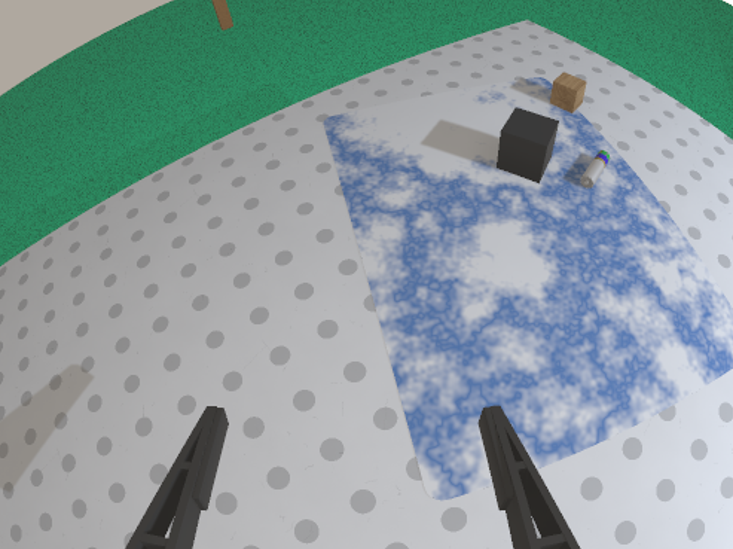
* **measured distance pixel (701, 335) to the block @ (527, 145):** 22.2 cm.
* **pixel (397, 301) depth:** 32.3 cm.
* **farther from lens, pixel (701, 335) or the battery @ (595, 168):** The battery @ (595, 168).
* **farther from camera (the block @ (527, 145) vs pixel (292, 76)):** Pixel (292, 76).
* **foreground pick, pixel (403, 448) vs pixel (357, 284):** Pixel (403, 448).
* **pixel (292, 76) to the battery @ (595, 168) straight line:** 195.3 cm.
